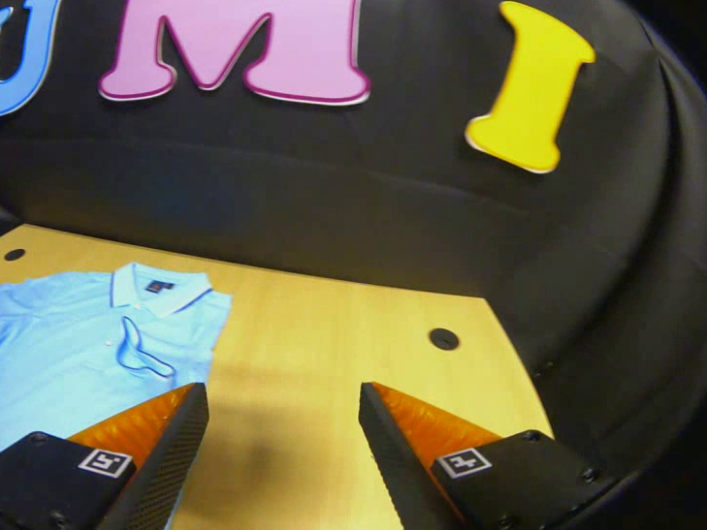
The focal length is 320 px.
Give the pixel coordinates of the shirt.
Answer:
(78, 351)

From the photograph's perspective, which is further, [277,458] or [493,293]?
[493,293]

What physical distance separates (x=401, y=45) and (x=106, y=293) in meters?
0.594

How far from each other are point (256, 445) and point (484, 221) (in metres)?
0.457

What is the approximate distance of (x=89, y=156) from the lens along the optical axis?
0.337 metres

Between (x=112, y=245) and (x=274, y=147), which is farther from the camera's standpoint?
(x=112, y=245)

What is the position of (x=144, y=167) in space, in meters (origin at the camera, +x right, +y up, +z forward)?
(-0.307, 0.170, 0.369)

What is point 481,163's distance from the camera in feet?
1.298

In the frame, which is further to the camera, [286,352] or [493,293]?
[493,293]

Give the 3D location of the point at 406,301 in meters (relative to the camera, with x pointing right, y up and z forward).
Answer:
(0.093, -0.071, 0.524)

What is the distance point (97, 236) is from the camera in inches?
18.80

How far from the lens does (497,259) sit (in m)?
0.511

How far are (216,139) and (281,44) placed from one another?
0.170m

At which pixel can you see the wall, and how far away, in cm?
(436, 238), 48.3 cm

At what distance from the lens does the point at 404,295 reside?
0.541 m

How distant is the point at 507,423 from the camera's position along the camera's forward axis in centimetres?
31.0

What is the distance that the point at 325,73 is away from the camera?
306 mm

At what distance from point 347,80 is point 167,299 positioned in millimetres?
433

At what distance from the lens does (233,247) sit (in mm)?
498
